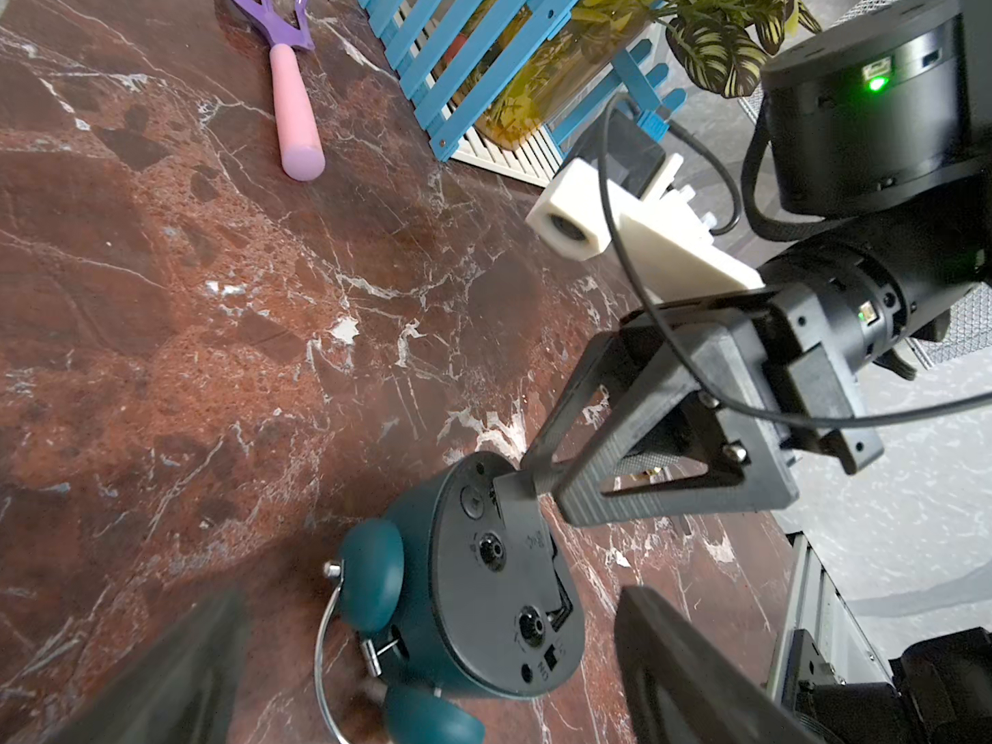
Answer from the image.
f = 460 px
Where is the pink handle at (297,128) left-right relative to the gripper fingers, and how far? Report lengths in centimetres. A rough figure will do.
8 cm to the left

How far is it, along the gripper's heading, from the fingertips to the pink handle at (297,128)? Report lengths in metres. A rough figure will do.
0.24 m

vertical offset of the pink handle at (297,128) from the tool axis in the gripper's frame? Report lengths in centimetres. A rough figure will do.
8 cm up

